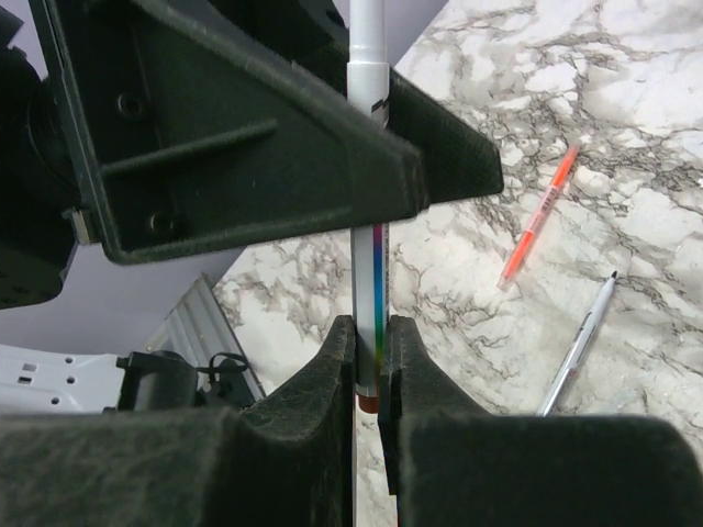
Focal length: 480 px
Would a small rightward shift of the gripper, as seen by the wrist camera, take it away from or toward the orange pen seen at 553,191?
Toward.
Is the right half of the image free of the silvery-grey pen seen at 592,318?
No.
